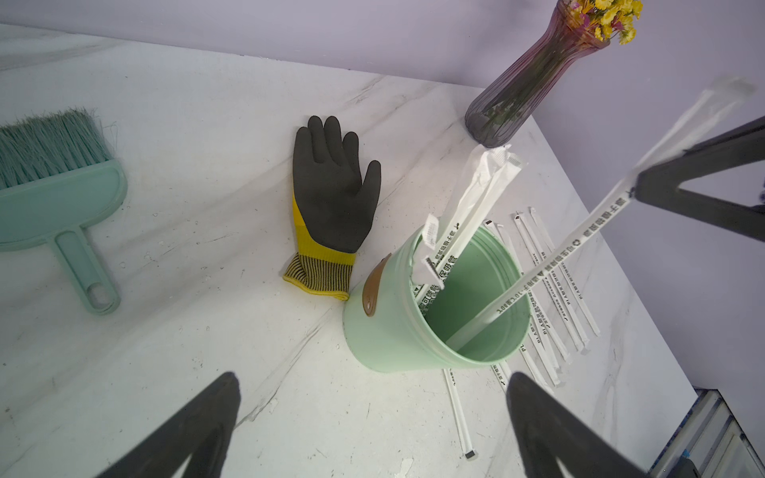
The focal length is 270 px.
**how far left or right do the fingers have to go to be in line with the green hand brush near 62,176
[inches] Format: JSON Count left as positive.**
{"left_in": 11.3}

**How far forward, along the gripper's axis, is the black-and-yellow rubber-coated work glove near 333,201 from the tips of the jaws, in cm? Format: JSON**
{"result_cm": 25.8}

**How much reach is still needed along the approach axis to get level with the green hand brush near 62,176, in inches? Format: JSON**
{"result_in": 7.1}

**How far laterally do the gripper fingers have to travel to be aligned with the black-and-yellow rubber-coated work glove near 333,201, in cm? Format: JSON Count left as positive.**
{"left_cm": 5.4}

